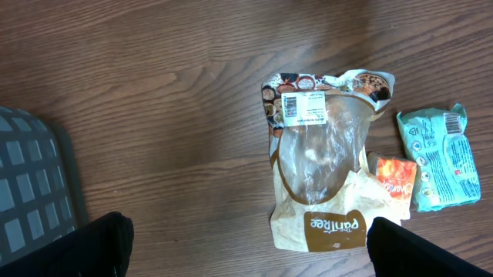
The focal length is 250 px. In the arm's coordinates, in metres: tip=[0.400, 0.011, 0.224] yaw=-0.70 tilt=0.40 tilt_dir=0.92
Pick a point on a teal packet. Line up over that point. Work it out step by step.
Teal packet: pixel (432, 127)
Going straight down, the gripper lands at: (250, 155)
Error right in the image ≈ 0.217 m
Error up in the image ≈ 0.039 m
Image right, in the arm's axes = (cos(yaw), sin(yaw)) = (cos(-0.70), sin(-0.70)) = (0.765, -0.644)
Image up, in the arm's axes = (-sin(yaw), cos(yaw)) = (0.644, 0.765)
Move = error right × image right + error up × image up = 0.217 × (0.765, -0.644) + 0.039 × (0.644, 0.765) = (0.191, -0.110) m
Goal = tip + move = (0.400, 0.011) + (0.191, -0.110) = (0.591, -0.099) m
Length of the move = √(0.191² + (-0.110)²) = 0.220 m
Already lined up (within 0.02 m)? 0.220 ≥ 0.02, so no
